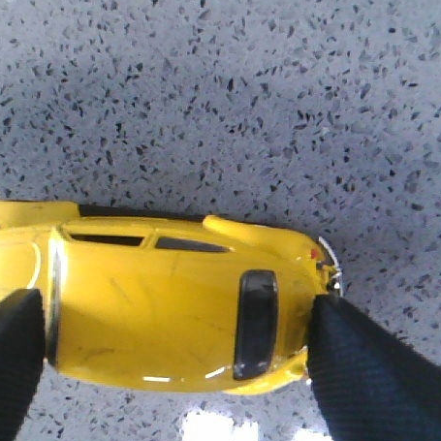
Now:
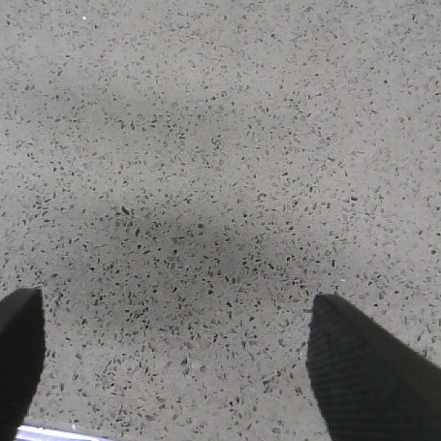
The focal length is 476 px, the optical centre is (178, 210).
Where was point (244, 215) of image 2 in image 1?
out of view
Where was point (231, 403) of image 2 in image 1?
out of view
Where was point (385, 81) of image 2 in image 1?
out of view
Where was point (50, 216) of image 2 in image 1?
out of view
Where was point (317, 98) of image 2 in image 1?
out of view
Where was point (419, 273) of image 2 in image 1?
out of view
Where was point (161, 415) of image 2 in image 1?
out of view
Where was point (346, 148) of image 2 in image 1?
out of view
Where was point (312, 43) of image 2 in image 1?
out of view
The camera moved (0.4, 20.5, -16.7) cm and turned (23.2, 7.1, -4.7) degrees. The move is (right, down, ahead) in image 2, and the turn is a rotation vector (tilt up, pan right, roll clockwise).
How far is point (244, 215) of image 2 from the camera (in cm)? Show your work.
Same point in image 1: out of view, so can't triangulate
Depth by eye ≈ 24.6 cm
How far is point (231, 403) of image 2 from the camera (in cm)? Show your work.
Same point in image 1: out of view, so can't triangulate
Depth by eye ≈ 21.7 cm
